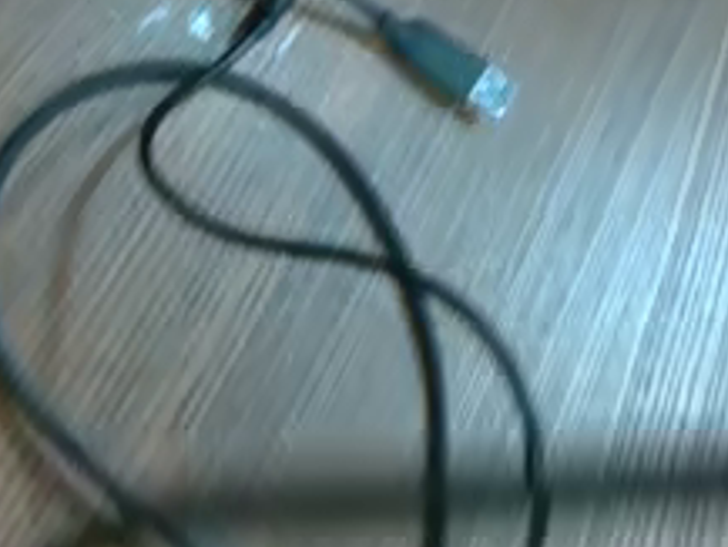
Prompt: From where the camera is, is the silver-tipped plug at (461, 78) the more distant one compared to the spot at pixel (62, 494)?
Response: yes

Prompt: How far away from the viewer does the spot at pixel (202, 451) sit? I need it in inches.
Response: about 10.6in

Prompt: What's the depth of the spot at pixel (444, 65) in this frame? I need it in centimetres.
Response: about 32.8cm

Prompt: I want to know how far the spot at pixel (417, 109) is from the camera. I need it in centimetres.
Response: about 32.6cm

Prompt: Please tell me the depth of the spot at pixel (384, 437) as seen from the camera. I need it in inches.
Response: about 11.6in

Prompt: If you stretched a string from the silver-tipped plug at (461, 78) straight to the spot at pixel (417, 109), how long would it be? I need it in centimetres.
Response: about 1.7cm

